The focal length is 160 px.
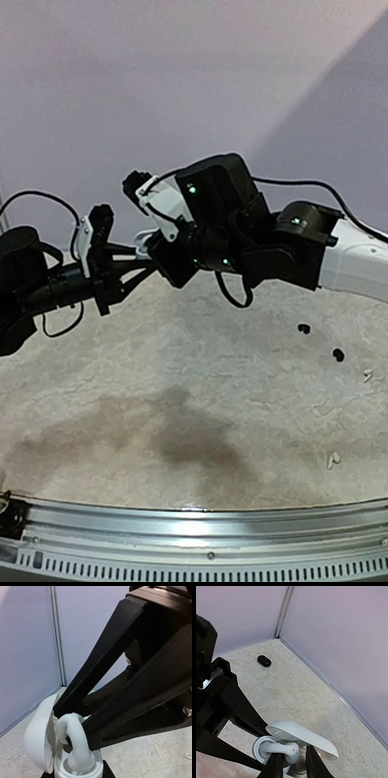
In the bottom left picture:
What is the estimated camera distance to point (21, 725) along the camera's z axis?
56.5 centimetres

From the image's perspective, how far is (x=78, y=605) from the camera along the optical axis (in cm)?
74.3

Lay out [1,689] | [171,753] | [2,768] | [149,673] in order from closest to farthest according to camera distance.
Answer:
[149,673] → [2,768] → [171,753] → [1,689]

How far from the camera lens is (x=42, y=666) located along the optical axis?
764mm

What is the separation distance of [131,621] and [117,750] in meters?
0.45

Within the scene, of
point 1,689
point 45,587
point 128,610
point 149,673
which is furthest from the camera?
point 45,587

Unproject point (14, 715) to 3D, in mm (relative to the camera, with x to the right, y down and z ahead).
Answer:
(-341, 144, 605)

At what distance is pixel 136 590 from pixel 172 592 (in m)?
0.02

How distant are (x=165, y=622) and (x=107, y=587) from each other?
0.71 metres

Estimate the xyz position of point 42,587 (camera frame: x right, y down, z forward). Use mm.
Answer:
(-254, -474, 670)

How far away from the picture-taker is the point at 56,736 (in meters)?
0.08

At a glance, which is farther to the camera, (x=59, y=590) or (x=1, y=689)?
(x=59, y=590)

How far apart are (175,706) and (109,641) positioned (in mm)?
53

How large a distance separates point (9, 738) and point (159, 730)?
560 mm

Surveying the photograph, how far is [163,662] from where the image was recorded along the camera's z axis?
5.9cm

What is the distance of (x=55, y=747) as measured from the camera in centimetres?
7.3

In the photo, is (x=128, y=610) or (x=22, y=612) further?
(x=22, y=612)

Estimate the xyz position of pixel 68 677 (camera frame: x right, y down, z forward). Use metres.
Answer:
(-0.158, -0.025, 0.938)

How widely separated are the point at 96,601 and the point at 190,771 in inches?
30.21

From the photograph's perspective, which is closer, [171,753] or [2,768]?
[2,768]

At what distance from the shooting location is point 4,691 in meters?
0.55

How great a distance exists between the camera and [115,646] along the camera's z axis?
0.259 feet

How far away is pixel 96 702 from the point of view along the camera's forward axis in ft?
0.32
